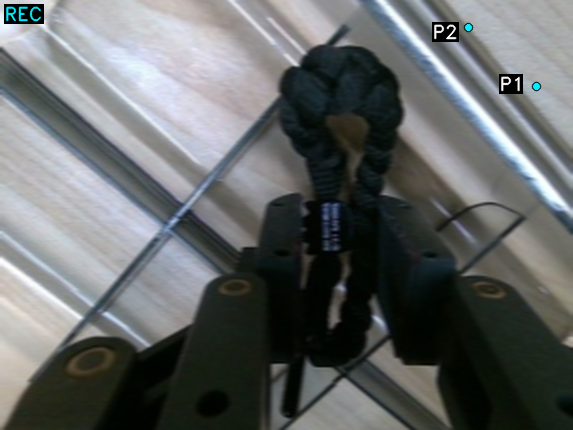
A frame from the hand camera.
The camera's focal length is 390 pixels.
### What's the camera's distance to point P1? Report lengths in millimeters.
Approx. 101 millimeters.

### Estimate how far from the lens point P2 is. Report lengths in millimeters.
Approx. 98 millimeters.

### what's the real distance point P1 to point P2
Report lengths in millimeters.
Approx. 25 millimeters.

